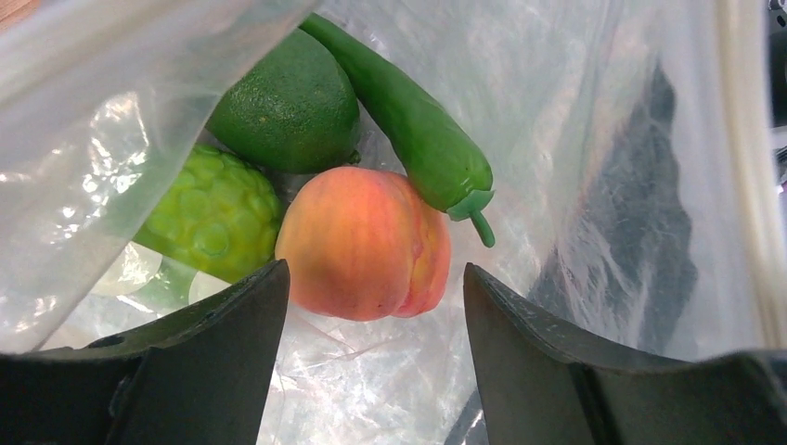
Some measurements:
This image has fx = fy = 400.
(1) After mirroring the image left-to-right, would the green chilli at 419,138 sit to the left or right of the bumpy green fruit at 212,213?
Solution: left
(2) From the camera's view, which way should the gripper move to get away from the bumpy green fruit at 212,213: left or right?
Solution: right
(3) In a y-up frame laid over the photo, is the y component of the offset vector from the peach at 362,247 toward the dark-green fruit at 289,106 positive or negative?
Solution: positive
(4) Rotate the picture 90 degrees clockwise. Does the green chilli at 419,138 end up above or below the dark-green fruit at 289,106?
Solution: below
